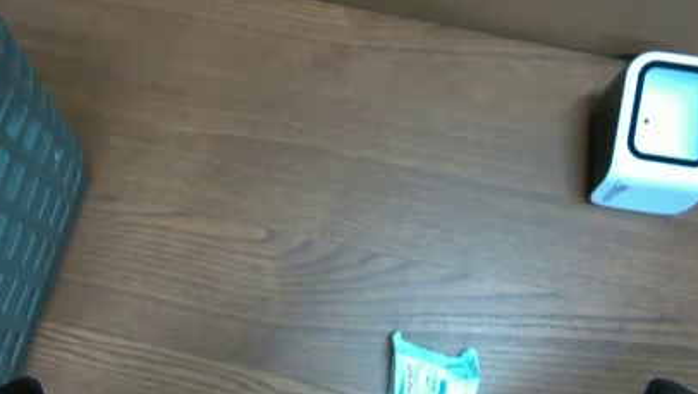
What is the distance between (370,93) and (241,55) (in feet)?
0.452

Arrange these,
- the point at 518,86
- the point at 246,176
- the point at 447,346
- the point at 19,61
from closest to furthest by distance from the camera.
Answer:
the point at 19,61
the point at 447,346
the point at 246,176
the point at 518,86

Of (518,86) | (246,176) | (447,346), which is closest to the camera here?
(447,346)

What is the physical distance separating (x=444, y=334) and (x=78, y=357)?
0.318m

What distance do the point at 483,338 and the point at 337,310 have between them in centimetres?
13.0

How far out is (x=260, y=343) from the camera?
1.573 ft

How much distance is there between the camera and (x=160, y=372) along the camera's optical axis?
0.469 meters

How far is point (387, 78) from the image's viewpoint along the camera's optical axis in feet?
1.868

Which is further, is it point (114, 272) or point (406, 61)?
point (406, 61)

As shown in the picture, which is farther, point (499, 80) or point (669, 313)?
point (499, 80)

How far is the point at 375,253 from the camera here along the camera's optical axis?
1.670ft

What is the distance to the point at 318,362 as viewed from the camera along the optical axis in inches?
18.75

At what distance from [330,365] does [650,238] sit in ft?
1.041

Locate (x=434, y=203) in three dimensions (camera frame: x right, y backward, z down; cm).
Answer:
(7.9, -52.7, 0.7)

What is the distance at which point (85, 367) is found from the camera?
468 millimetres

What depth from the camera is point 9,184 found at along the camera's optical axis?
0.367 meters

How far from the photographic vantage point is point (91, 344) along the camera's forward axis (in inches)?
18.67

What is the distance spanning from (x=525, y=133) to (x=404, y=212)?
0.480 feet

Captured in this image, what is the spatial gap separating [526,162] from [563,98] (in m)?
0.082

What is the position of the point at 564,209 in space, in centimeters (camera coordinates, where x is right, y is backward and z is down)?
(20.2, -52.9, 1.2)

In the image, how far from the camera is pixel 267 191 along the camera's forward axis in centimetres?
52.5

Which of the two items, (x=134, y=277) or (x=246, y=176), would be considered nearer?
(x=134, y=277)

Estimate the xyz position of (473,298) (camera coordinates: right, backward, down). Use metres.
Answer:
(0.111, -0.498, 0.091)
